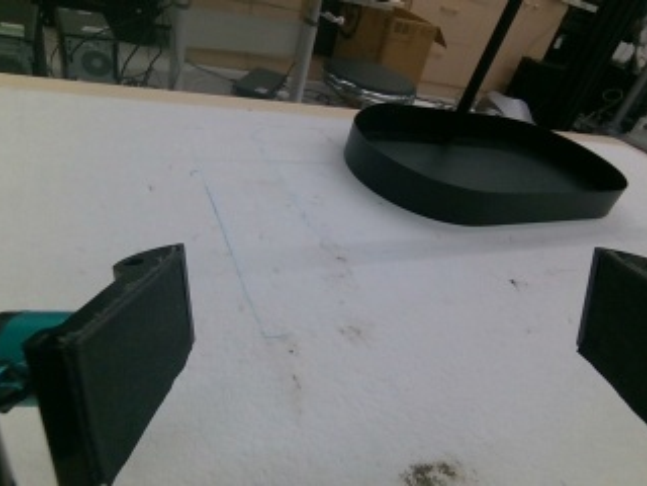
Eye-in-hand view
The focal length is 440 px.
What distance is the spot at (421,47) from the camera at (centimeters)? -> The estimated depth of the spot at (421,47) from the camera is 243.9 cm.
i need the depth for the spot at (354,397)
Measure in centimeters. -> Looking through the camera, the spot at (354,397) is about 18.2 cm away.
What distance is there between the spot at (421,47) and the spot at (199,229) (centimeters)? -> Measured in 3D, the distance from the spot at (421,47) to the spot at (199,229) is 252.5 cm.
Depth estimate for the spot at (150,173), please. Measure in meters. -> The spot at (150,173) appears at a camera distance of 0.282 m.
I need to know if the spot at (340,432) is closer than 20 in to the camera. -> yes
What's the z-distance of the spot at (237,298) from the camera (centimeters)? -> The spot at (237,298) sits 21.2 cm from the camera.
